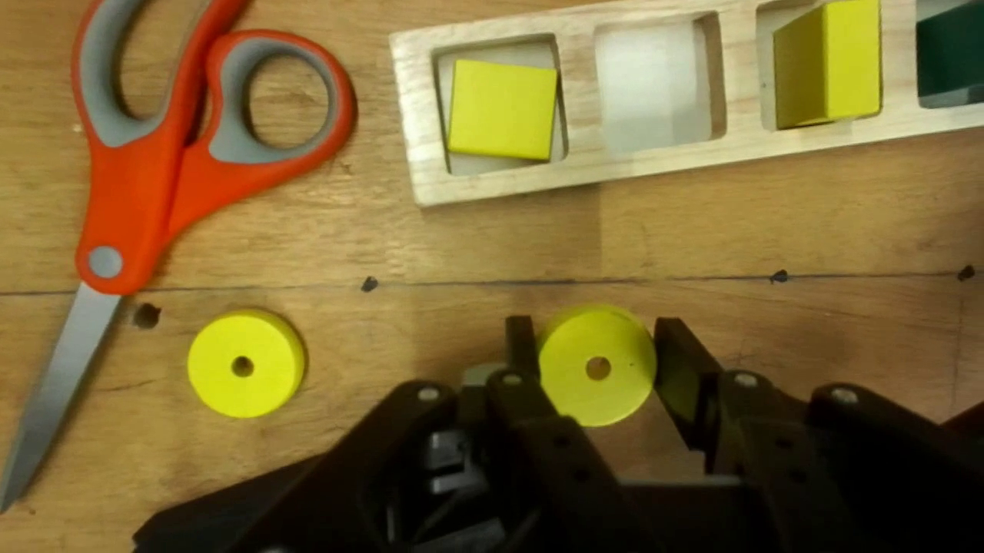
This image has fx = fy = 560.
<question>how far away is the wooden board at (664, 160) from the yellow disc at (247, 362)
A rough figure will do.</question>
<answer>6in</answer>
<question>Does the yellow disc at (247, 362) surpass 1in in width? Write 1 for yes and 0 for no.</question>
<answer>1</answer>
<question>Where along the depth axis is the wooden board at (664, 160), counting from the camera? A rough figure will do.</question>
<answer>7in</answer>
